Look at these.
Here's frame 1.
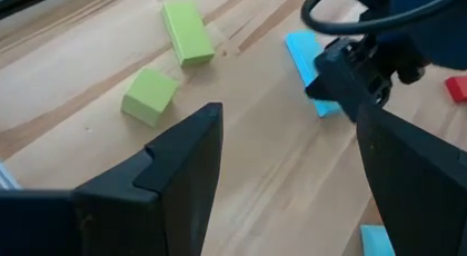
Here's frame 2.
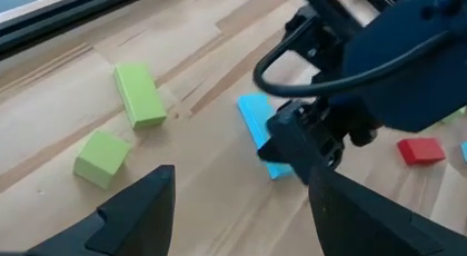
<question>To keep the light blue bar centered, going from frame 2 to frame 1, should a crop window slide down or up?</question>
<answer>Up</answer>
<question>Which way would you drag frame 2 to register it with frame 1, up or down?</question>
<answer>Up</answer>
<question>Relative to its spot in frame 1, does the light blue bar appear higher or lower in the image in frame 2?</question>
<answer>Lower</answer>
